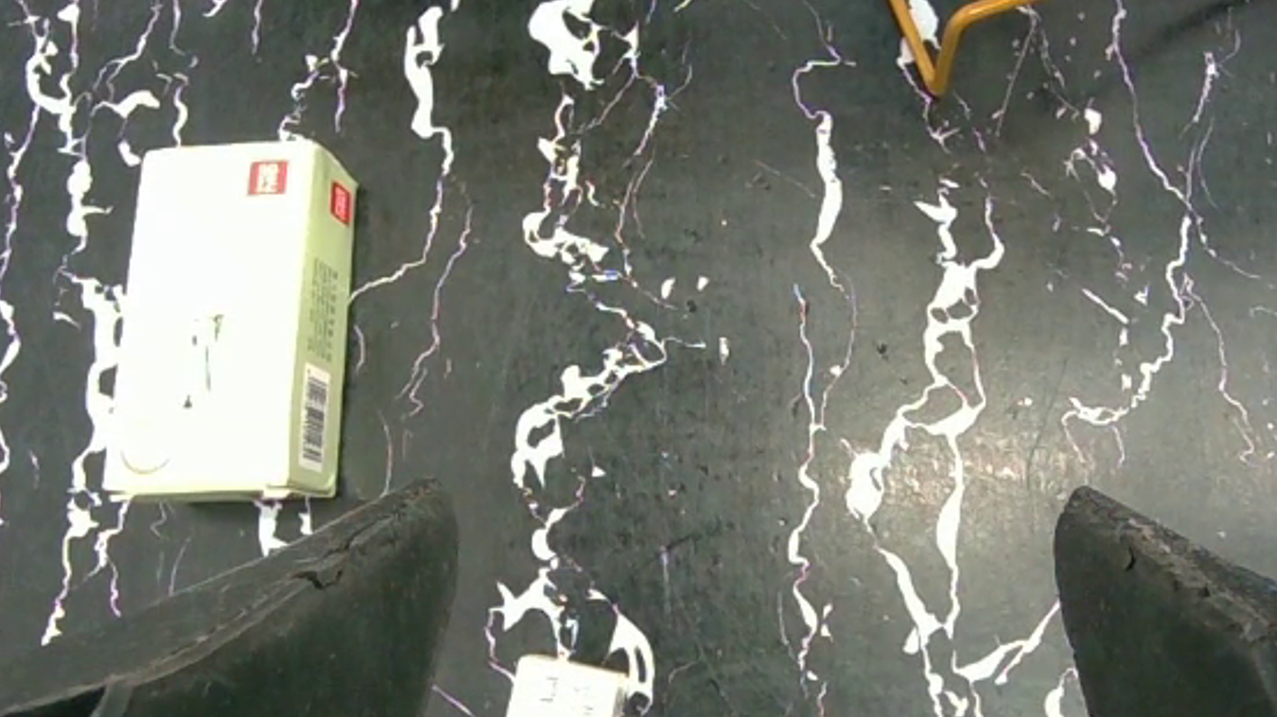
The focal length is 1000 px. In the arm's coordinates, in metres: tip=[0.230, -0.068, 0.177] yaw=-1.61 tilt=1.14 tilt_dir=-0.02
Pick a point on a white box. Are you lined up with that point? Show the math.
White box: pixel (237, 276)
Where the gripper would land, going straight down: (790, 588)
Offset right in the picture ~ -0.168 m
Offset up in the picture ~ 0.091 m
Picture right, in the arm's axes = (cos(yaw), sin(yaw)) = (cos(-1.61), sin(-1.61)) = (-0.039, -0.999)
Picture up, in the arm's axes = (-sin(yaw), cos(yaw)) = (0.999, -0.039)
Move = offset right * picture right + offset up * picture up = -0.168 * (-0.039, -0.999) + 0.091 * (0.999, -0.039) = (0.097, 0.164) m
Target = tip + move = (0.230, -0.068) + (0.097, 0.164) = (0.327, 0.096) m
Length of the move = sqrt(0.097**2 + 0.164**2) = 0.191 m
Lined up (within 0.02 m)? 0.191 >= 0.02, so no
